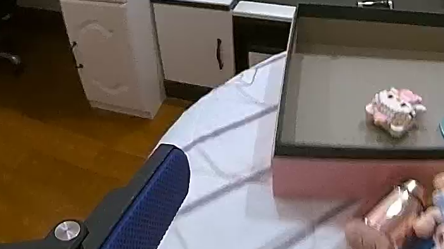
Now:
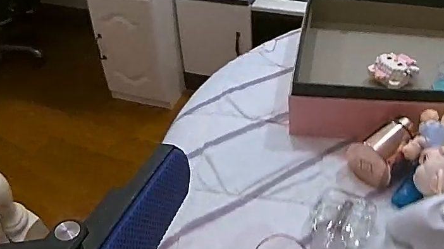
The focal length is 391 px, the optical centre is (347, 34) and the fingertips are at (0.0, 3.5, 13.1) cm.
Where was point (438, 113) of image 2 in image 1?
out of view
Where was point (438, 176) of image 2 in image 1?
out of view
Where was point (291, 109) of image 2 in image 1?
[275, 168]
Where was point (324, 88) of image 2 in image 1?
[314, 149]
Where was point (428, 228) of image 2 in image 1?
out of view
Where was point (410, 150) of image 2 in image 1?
[422, 227]
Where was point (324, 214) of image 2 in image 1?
out of view
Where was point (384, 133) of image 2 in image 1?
[390, 204]
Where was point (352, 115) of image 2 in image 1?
[349, 178]
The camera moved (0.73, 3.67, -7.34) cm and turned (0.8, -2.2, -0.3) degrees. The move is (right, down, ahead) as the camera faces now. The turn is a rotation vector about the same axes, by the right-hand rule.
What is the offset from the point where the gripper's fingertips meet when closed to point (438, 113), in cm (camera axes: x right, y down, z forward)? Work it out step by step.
In image 1: out of view, so can't triangulate
Depth ≈ 34.8 cm
Right of the camera ≈ 8.4 cm
Down from the camera ≈ 7.3 cm
From the fingertips = (right, down, depth) - fingertips = (8.4, 7.3, 34.8) - (0.0, 3.5, 13.1) = (8.4, 3.8, 21.7) cm
Would closing now pinch that exact spot? no
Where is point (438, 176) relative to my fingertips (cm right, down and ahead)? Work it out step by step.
In image 1: out of view, so can't triangulate
Depth ≈ 26.4 cm
Right of the camera ≈ 6.6 cm
Down from the camera ≈ 10.3 cm
From the fingertips = (right, down, depth) - fingertips = (6.6, 10.3, 26.4) - (0.0, 3.5, 13.1) = (6.6, 6.8, 13.3) cm
Would closing now pinch that exact spot? no
